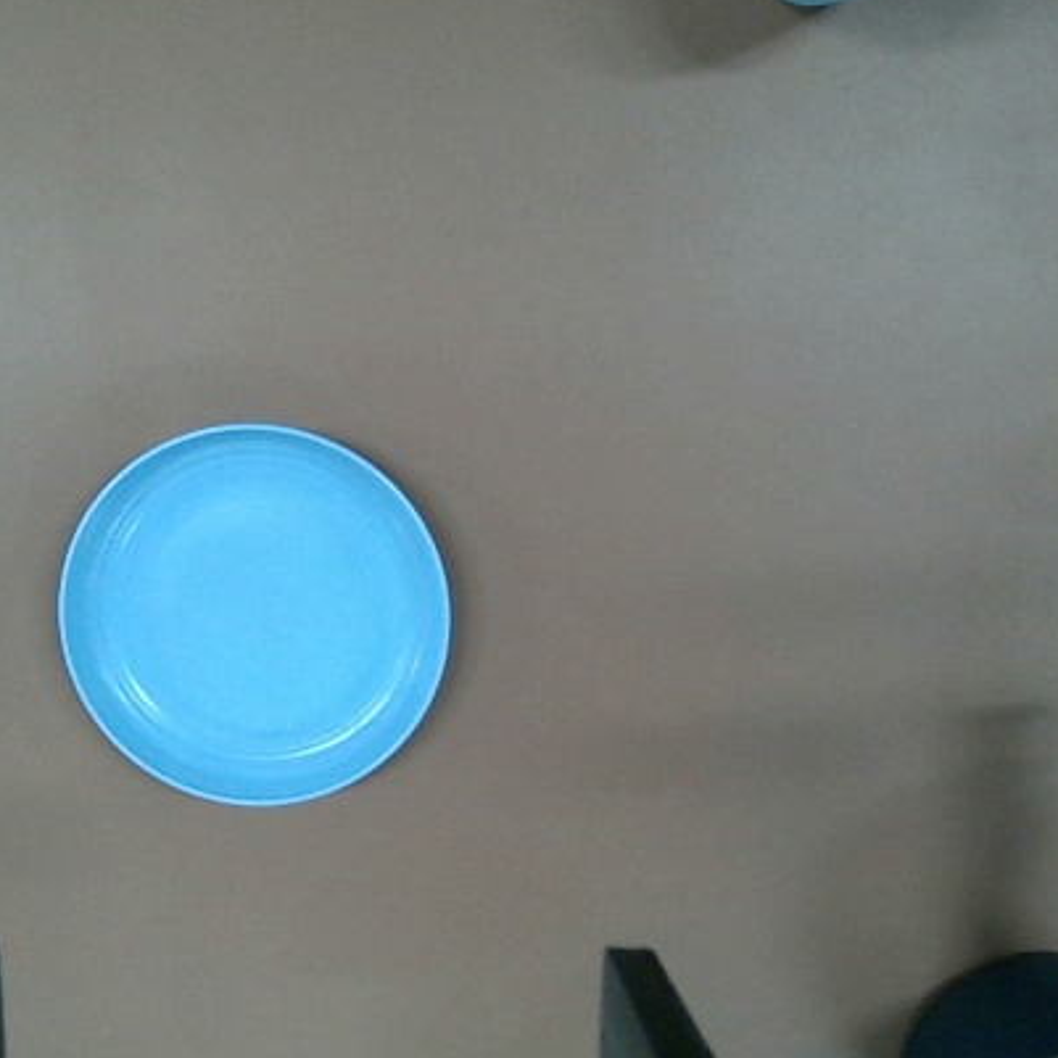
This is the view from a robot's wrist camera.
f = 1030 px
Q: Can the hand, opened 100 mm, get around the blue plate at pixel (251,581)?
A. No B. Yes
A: A
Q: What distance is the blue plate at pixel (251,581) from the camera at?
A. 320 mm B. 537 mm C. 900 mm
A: B
